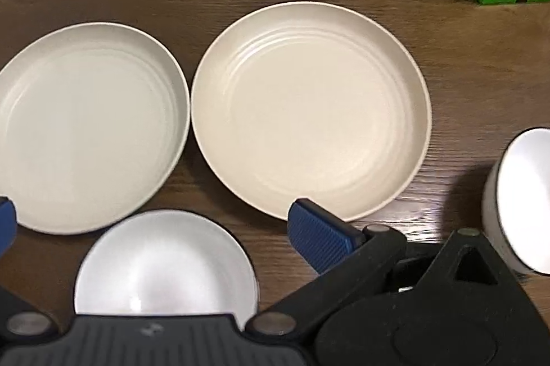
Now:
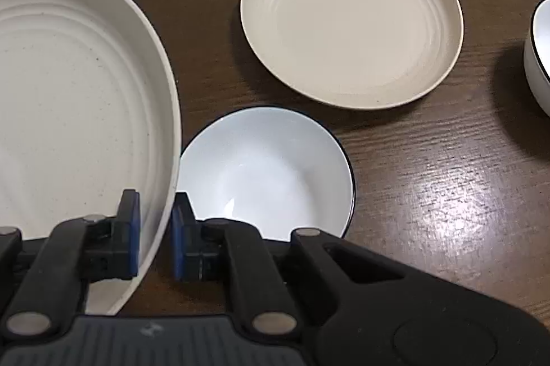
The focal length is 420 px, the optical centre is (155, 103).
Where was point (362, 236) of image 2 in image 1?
hidden
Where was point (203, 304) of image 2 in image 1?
out of view
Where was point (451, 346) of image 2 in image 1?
on the gripper
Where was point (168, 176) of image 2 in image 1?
hidden
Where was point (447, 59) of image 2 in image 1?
[402, 176]
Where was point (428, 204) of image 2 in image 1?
hidden
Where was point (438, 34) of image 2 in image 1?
[399, 143]
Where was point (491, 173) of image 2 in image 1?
hidden
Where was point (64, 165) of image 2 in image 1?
out of view
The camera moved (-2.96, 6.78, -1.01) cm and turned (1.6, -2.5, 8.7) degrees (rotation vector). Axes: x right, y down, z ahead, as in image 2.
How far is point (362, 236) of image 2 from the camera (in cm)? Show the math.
Match in image 1: hidden, so can't triangulate
Depth by eye ≈ 25.6 cm
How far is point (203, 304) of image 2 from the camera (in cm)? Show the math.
Match in image 1: out of view, so can't triangulate
Depth by eye ≈ 27.0 cm
